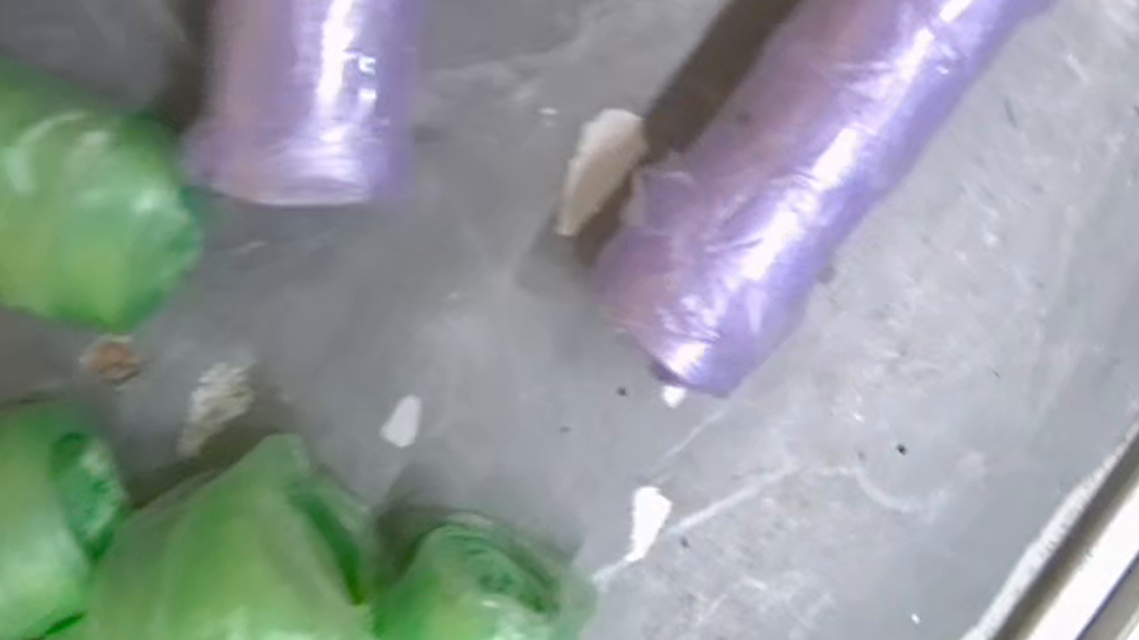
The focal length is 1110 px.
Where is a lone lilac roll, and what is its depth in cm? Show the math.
Location: (836, 106)
Endpoints: (763, 47), (913, 166)
Apparent size = sqrt((913 - 763)^2 + (166 - 47)^2) = 191 px
True size: about 3.3 cm
Depth = focal length * true size / apparent size = 1110 * 3.3 / 191 = 19.2 cm
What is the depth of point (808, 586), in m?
0.239
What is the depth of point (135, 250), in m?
0.189
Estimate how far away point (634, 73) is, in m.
0.221
